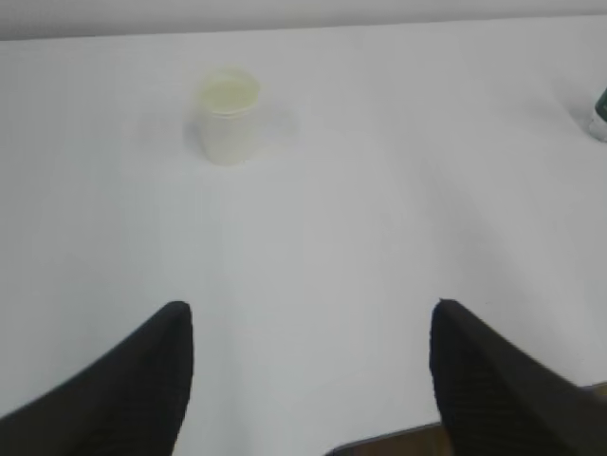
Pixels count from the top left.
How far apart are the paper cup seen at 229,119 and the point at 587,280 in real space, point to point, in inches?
15 inches
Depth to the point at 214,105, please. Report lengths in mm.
467 millimeters
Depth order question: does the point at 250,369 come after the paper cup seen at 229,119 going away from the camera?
No
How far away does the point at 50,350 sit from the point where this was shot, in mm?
386 millimeters
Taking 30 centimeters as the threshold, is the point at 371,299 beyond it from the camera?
Yes
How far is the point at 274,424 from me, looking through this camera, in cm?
37 centimeters
